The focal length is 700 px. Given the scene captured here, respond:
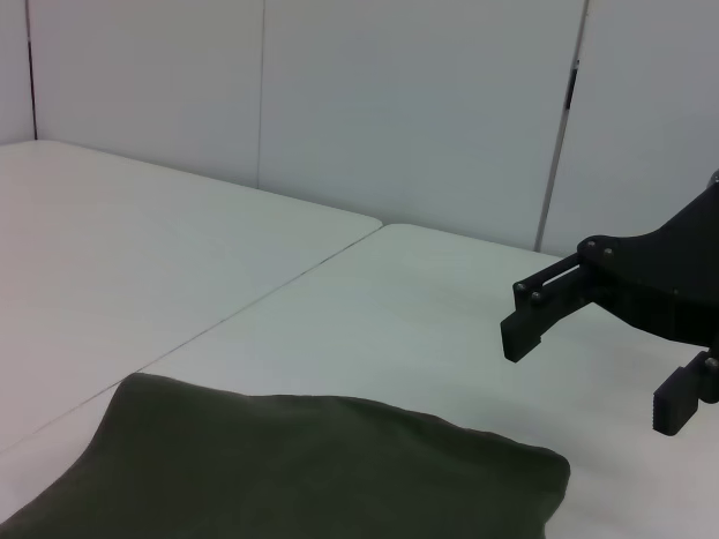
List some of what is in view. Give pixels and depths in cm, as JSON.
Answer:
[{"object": "shirt", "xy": [275, 476], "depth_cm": 38.4}]

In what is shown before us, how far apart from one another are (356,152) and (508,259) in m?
0.236

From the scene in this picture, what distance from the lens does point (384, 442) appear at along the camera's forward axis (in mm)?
415

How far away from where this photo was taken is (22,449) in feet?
1.263

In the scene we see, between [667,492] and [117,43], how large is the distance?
33.62 inches

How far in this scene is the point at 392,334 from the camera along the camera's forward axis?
564 mm

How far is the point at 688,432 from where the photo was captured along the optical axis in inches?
18.49

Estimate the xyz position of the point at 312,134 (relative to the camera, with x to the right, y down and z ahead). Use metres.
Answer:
(-0.059, -0.170, 0.883)

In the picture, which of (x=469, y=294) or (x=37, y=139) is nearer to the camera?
(x=469, y=294)

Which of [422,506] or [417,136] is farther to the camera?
[417,136]

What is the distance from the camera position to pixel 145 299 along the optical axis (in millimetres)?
577

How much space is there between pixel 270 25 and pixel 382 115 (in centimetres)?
17.8

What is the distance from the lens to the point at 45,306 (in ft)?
1.798

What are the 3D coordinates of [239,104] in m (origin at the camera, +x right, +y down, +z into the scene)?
(-0.155, -0.214, 0.911)

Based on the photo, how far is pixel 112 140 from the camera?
1.000 metres

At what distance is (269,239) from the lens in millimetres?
745

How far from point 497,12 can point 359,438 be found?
527 mm

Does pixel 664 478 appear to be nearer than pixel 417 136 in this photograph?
Yes
